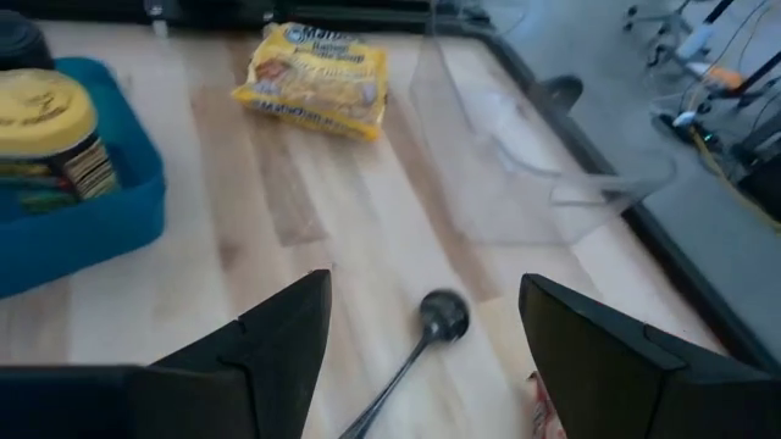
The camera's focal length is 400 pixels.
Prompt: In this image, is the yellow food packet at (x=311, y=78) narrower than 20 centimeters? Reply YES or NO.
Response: YES.

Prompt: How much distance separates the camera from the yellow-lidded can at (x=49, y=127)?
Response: 18.1 centimeters.

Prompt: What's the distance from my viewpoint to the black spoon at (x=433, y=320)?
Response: 28.7 centimeters.

